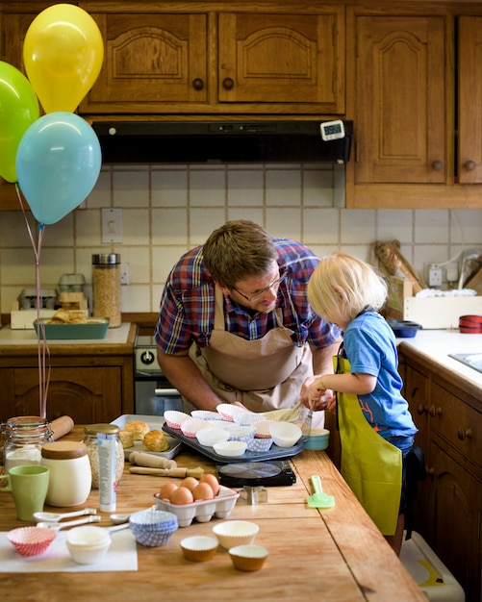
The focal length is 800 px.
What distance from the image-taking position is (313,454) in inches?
72.6

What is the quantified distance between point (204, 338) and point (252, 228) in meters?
0.52

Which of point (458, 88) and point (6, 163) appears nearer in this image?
point (6, 163)

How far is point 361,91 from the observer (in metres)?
3.37

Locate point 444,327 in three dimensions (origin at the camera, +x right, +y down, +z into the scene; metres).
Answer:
(0.88, 0.11, 3.46)

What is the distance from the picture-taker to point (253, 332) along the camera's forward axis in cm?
241

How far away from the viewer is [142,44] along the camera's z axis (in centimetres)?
330

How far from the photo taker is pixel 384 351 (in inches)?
78.8

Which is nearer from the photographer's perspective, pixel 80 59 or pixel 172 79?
pixel 80 59

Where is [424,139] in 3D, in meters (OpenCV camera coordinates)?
(0.78, -0.68, 3.41)

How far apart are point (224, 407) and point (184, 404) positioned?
0.61 m

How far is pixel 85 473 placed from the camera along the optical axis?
1.51m

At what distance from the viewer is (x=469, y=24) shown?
338 centimetres

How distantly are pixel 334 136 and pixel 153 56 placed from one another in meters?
0.81

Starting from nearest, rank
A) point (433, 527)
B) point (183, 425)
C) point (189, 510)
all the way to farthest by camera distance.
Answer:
point (189, 510)
point (183, 425)
point (433, 527)

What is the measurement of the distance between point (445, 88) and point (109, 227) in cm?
161

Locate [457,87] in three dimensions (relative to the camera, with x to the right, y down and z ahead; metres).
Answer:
(0.92, -0.91, 3.42)

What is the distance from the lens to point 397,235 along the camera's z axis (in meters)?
3.80

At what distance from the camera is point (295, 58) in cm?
334

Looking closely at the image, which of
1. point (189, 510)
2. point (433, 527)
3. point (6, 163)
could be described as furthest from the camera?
point (433, 527)

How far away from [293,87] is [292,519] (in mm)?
2291

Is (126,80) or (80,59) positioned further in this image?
(126,80)

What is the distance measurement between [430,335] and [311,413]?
148 cm
